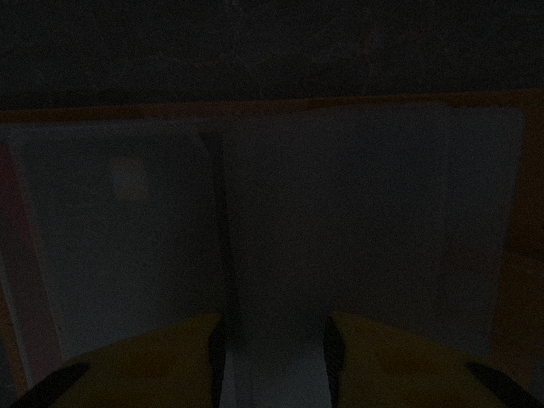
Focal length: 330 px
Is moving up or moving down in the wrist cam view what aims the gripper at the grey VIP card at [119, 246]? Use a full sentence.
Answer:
Seen from the hand camera, aiming at the grey VIP card at [119, 246] calls for a shift up.
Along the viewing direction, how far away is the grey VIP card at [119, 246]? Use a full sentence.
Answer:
Seen from the camera, the grey VIP card at [119, 246] lies at a depth of 8.8 centimeters.
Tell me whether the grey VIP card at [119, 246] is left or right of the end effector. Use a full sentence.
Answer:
To bring the tool in line with the grey VIP card at [119, 246], nudge it left.
